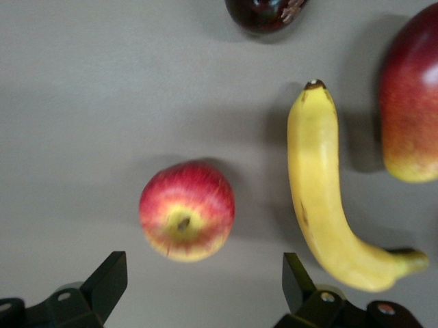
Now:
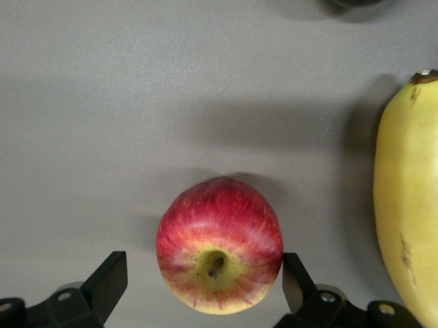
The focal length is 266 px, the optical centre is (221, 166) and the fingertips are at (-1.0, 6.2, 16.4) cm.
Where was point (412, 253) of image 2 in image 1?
[308, 215]
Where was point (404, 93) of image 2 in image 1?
[299, 96]
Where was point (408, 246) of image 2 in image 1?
[305, 209]
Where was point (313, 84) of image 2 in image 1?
[240, 89]
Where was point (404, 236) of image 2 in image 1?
[302, 201]
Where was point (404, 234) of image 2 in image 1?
[302, 200]
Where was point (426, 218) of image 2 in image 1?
[316, 188]
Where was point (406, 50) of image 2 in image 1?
[304, 64]
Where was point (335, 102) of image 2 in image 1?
[258, 103]
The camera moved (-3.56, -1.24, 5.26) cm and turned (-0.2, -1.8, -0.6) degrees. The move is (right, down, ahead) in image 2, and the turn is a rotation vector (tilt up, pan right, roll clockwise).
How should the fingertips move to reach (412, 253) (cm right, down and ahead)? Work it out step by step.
Match in image 1: (308, 215)
Lens distortion: small
With the camera's turn undone = (308, 215) rotated by (0.2, 1.8, 0.6) degrees = (317, 216)
Disparity in x = 317 - 412 = -95 px
Pixels from centre = 317 - 221 = 96 px
Depth = (focal length * move right - pixels from centre * move ahead) / disparity = (266 * (-3.56) - 96 * 5.26) / (-95) = (-946.96 - 504.96) / (-95) = -1451.92 / (-95) = 15.3 cm
Right of the camera = (x - centre x) * depth / focal length = (412 - 221) * 15.3 / 266 = 11.0 cm
Down from the camera = (y - centre y) * depth / focal length = (253 - 166) * 15.3 / 266 = 5.0 cm
From the fingertips = (right, down, depth) - fingertips = (11.0, 5.0, 15.3) - (-1.0, 6.2, 16.4) = (12.0, -1.2, -1.1) cm
Between the fingers? no
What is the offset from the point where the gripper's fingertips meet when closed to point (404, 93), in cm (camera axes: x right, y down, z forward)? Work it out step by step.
Match in image 1: (299, 96)
Lens distortion: small
With the camera's turn undone = (299, 96) rotated by (0.2, 1.8, 0.6) degrees = (309, 95)
Disparity in x = 309 - 404 = -95 px
Pixels from centre = 309 - 221 = 88 px
Depth = (focal length * move right - pixels from centre * move ahead) / disparity = (266 * (-3.56) - 88 * 5.26) / (-95) = (-946.96 - 462.88) / (-95) = -1409.84 / (-95) = 14.8 cm
Right of the camera ~ 10.3 cm
Down from the camera ~ -4.2 cm
From the fingertips = (right, down, depth) - fingertips = (10.3, -4.2, 14.8) - (-1.0, 6.2, 16.4) = (11.3, -10.4, -1.6) cm
Between the fingers? no
